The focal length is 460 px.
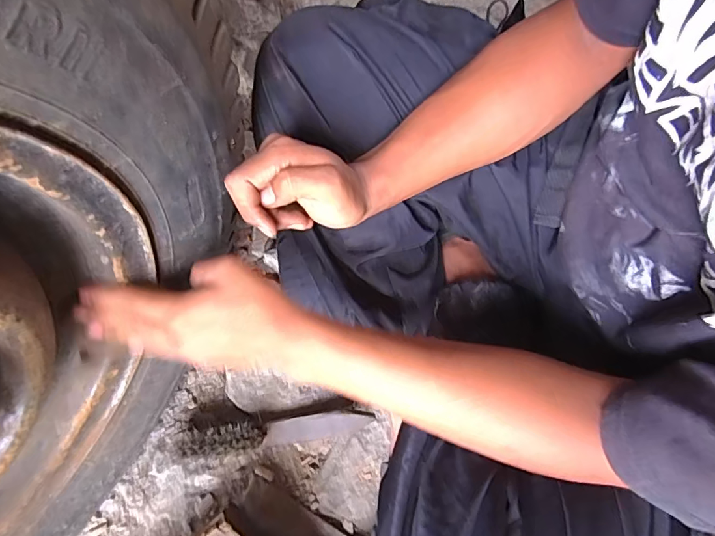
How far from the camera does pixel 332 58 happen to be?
0.420 m

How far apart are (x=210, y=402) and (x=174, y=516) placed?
13.4 centimetres

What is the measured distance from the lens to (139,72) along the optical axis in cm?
24.7

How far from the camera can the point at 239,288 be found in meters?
0.363

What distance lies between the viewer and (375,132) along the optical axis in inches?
17.09

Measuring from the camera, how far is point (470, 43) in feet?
1.539

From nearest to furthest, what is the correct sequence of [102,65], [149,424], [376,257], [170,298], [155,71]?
[102,65] → [155,71] → [170,298] → [376,257] → [149,424]

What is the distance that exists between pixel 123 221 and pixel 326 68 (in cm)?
22.0

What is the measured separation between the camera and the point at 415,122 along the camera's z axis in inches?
15.97

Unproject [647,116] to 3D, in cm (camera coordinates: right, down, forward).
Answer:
(22.0, -11.4, 35.0)

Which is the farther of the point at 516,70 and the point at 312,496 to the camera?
the point at 312,496

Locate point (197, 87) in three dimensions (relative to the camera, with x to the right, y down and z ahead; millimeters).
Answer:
(-101, -113, 297)

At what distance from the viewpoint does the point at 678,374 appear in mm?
280

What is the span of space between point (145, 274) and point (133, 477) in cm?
31.4

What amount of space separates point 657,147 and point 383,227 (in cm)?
23.2

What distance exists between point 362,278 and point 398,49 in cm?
22.0

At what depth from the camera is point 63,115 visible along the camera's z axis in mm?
231

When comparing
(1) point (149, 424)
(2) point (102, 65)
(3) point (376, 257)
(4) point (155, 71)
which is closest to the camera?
(2) point (102, 65)

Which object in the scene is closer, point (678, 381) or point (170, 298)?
point (678, 381)

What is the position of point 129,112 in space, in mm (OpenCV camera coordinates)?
(-125, -85, 259)

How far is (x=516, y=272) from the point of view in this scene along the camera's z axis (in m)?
0.498

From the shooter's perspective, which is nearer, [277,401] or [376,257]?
[376,257]

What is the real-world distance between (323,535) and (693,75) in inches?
22.09
